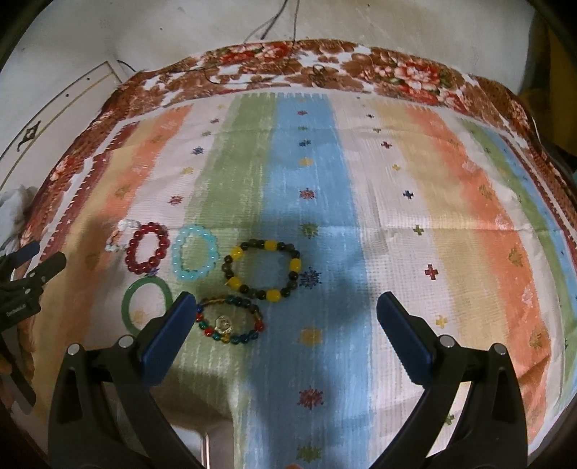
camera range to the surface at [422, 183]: 0.29 m.
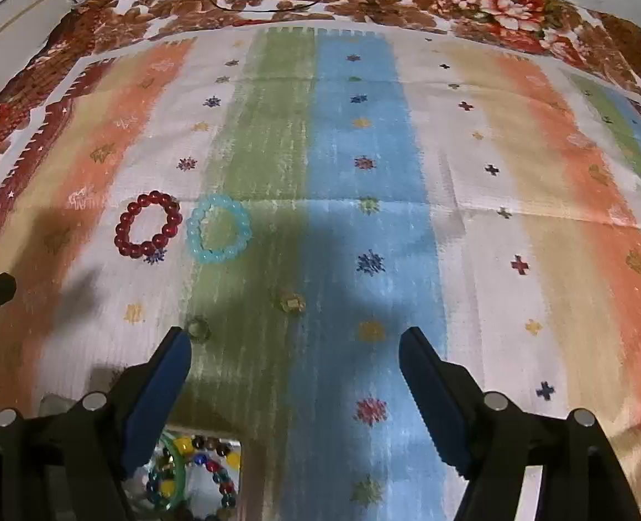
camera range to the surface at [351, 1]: 0.58 m.
